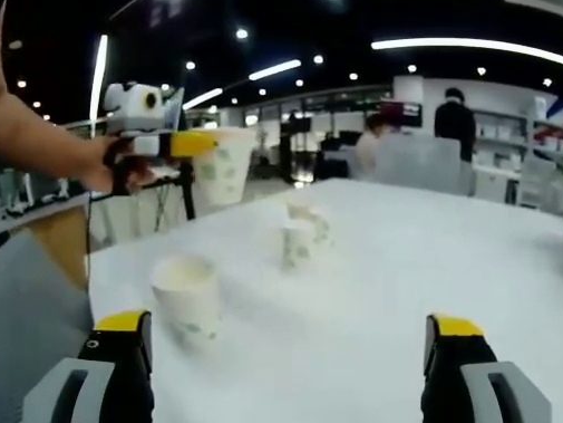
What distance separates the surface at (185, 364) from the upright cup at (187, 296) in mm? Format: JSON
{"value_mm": 92}

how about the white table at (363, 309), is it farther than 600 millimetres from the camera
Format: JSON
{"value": false}

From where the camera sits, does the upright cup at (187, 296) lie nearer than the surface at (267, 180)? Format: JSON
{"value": true}

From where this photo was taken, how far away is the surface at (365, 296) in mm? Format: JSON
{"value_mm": 310}

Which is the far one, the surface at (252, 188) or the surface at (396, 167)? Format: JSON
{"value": "surface at (252, 188)"}

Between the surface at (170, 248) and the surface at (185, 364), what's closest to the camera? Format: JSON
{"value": "surface at (185, 364)"}

